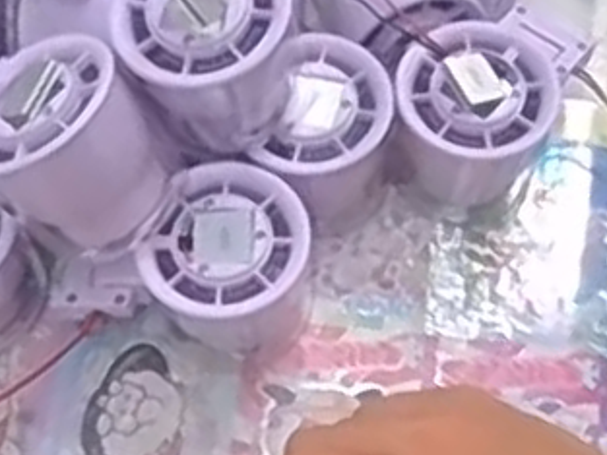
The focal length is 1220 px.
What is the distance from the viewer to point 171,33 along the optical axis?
1.284 ft

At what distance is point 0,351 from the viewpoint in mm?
452

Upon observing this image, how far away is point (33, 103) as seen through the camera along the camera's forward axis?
381mm

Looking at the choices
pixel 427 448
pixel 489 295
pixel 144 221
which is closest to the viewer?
pixel 427 448

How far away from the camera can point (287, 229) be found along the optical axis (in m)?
0.420

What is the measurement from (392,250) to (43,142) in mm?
150

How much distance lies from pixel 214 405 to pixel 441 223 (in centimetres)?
11.4

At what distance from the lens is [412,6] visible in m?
0.464

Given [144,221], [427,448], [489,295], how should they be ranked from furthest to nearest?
[489,295]
[144,221]
[427,448]

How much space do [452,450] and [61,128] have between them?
157 mm

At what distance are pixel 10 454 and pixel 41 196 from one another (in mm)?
101

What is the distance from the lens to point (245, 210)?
0.417m

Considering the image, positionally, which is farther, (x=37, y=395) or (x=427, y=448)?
(x=37, y=395)

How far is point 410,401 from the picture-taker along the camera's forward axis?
40.4cm

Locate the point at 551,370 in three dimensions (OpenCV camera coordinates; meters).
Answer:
(0.092, 0.053, 0.446)

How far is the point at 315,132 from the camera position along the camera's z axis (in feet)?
1.424

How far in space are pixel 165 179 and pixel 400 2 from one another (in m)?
0.121

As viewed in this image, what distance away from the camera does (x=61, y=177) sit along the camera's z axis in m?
0.392

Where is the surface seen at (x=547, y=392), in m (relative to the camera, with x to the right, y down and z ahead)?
(0.090, 0.061, 0.443)

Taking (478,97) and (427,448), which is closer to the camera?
(427,448)

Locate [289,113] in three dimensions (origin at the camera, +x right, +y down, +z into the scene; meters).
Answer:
(-0.005, -0.041, 0.437)

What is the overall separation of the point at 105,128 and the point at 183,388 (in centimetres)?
10.7

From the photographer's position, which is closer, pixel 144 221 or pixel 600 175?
pixel 144 221
